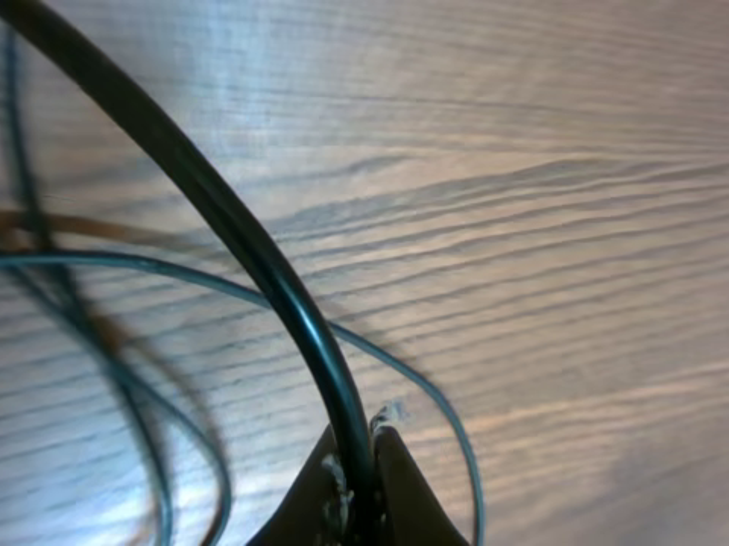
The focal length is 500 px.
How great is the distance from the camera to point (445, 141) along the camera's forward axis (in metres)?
0.185

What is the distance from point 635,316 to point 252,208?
20.6 cm

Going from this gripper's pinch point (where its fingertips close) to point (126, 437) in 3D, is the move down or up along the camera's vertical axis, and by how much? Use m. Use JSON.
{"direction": "down", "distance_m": 0.022}

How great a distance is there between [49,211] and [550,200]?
0.610ft

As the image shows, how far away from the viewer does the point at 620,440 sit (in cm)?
27.9

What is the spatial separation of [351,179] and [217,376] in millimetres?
84

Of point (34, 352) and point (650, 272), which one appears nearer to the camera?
point (34, 352)

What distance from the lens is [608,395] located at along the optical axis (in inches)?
10.40

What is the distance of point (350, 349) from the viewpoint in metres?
0.193

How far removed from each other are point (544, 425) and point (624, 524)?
0.396 ft

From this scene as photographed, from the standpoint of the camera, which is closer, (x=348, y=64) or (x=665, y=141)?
(x=348, y=64)

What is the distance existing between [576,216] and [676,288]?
0.091 m

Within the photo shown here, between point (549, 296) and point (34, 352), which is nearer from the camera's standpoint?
point (34, 352)

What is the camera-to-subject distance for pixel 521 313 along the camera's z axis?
8.80 inches

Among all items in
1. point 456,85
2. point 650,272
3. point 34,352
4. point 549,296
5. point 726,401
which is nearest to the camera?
point 34,352

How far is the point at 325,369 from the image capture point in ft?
0.273

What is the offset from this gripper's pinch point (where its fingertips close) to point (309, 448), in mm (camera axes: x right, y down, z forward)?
(-22, 37, 103)

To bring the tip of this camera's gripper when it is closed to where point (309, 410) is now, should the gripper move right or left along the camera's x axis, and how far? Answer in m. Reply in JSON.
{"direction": "left", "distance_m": 0.022}

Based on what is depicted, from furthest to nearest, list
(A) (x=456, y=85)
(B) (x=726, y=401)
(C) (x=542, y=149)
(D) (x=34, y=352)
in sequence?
(B) (x=726, y=401) → (C) (x=542, y=149) → (A) (x=456, y=85) → (D) (x=34, y=352)

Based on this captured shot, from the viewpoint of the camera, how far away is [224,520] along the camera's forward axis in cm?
19.2

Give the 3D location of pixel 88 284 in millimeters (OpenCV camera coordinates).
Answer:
(-84, 3, 151)

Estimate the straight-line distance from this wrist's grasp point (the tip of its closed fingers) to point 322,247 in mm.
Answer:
94

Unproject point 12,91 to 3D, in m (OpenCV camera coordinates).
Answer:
(-0.094, -0.049, 0.131)

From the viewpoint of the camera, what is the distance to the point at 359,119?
0.170 m

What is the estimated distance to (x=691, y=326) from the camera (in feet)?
0.909

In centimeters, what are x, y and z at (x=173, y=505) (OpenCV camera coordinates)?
(-7.0, 8.6, 18.2)

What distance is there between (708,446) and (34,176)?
1.293 feet
